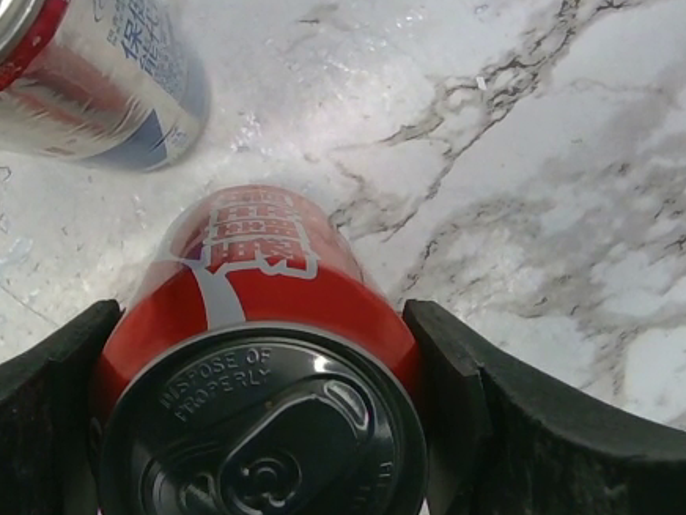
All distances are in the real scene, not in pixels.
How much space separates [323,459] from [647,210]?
17.1cm

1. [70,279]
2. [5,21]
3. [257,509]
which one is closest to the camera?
[5,21]

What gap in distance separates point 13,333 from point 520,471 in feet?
0.621

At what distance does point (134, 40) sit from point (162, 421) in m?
0.071

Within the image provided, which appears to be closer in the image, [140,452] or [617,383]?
[140,452]

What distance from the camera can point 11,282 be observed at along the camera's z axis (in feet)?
0.686

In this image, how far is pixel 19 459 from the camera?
8.3cm

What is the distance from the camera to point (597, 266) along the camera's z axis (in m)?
0.222

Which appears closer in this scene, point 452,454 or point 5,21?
point 5,21

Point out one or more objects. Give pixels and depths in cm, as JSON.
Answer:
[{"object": "dark lid", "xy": [261, 463], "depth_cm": 9.7}]

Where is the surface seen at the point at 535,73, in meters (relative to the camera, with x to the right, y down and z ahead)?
(0.066, -0.063, 0.216)

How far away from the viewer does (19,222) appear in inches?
8.19

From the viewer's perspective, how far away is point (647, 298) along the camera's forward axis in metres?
0.224

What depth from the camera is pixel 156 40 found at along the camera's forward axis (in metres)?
0.129

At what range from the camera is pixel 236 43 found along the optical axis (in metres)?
0.209

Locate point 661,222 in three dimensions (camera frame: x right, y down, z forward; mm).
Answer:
(110, -12, 222)

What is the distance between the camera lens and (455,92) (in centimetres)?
21.5

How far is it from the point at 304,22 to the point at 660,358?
0.559ft
